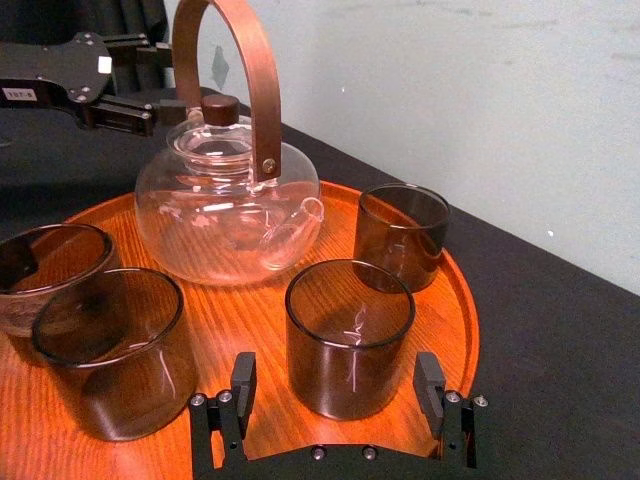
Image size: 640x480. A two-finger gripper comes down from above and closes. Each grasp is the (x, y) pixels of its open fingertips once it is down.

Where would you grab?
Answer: [[265, 328], [426, 348]]

